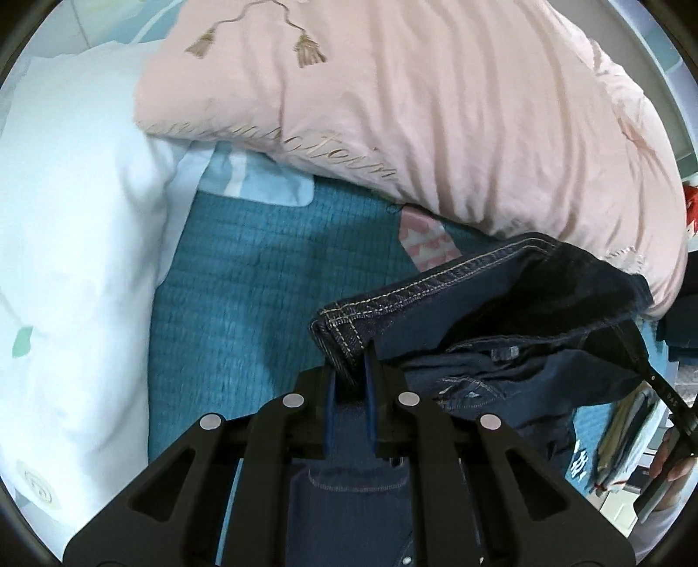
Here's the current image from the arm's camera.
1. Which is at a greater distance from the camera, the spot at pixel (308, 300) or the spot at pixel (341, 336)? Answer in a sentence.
The spot at pixel (308, 300), it's more distant.
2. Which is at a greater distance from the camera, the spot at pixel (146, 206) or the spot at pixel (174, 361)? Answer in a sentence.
The spot at pixel (174, 361), it's more distant.
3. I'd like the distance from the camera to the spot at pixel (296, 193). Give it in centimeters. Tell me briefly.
Roughly 27.9 cm from the viewpoint.
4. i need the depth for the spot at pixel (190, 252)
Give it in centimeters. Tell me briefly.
25.8 cm, roughly.
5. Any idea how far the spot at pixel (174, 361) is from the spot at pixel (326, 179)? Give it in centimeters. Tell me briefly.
Roughly 26.9 cm.
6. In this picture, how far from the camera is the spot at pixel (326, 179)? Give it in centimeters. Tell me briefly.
29.2 cm or so.
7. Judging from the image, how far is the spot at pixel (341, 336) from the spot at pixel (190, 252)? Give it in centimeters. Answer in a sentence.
It's about 23.5 cm.
